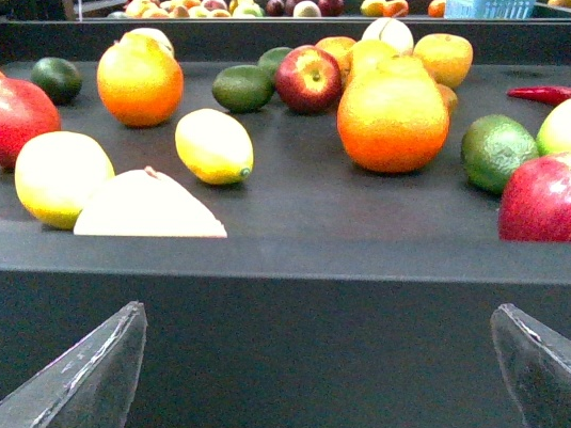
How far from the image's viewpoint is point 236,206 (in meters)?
0.34

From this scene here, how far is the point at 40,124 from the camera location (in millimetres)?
380

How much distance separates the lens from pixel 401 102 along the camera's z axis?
35.0cm

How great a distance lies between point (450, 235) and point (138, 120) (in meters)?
0.37

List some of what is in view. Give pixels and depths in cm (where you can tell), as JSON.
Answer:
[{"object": "rounder yellow fruit", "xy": [63, 176], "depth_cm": 28.2}, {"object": "lemon", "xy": [215, 144], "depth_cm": 34.3}, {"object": "pale wedge-shaped fruit", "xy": [149, 208]}]

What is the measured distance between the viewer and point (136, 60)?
0.47 m

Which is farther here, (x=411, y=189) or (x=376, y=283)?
(x=411, y=189)

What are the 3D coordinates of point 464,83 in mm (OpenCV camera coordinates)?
(278, -202, 663)

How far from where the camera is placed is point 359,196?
0.35 meters

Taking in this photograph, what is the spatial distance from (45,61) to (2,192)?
0.29m

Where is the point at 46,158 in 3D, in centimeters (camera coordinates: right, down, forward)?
(-16.2, -3.8, 28.5)

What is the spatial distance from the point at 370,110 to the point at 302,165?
8.2 cm

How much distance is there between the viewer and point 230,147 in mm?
345

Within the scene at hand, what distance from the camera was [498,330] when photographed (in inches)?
3.98

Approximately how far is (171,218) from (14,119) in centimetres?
23.8

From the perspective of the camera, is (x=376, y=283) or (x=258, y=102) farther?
(x=258, y=102)

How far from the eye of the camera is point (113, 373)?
0.08m

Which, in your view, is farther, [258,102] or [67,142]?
[258,102]
